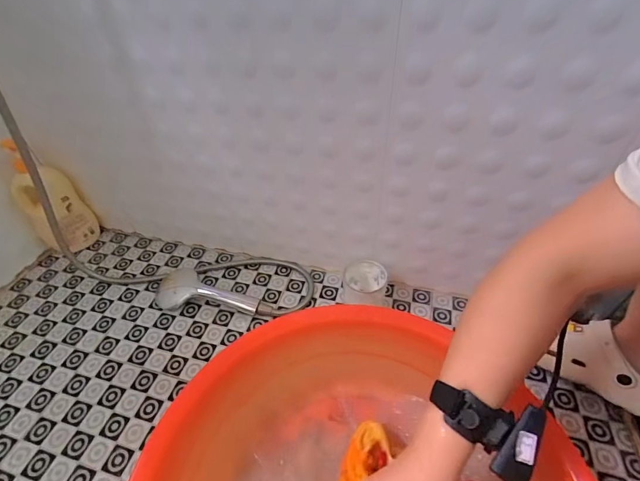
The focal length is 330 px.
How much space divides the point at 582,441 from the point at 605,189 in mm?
412

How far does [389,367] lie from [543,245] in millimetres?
308

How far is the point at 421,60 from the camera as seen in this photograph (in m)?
0.395

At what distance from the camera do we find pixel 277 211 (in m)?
0.626

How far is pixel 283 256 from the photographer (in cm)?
71.0

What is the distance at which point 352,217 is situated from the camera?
0.594 meters

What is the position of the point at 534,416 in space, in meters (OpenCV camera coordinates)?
(0.188, 0.155, 0.295)

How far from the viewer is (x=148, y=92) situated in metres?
0.514

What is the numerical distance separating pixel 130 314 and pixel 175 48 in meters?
0.484

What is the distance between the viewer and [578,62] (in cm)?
36.6

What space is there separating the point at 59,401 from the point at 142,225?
0.365 meters

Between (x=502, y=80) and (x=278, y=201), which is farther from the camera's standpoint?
(x=278, y=201)

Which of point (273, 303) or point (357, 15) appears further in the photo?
point (273, 303)

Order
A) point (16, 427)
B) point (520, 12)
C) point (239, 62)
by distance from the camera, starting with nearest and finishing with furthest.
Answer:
point (520, 12)
point (239, 62)
point (16, 427)

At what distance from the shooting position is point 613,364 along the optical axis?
0.460 metres

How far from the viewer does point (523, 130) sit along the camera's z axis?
0.423 m

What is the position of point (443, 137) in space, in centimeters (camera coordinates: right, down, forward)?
(16.7, -13.8, 45.2)

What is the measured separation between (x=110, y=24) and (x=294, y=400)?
1.968 ft

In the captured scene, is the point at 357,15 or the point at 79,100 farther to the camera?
the point at 79,100

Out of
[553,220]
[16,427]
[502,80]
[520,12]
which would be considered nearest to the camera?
[553,220]

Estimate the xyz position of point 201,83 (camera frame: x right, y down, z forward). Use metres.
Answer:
(-0.173, -0.227, 0.483)

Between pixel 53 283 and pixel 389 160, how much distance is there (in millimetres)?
732

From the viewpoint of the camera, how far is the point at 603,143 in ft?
1.349
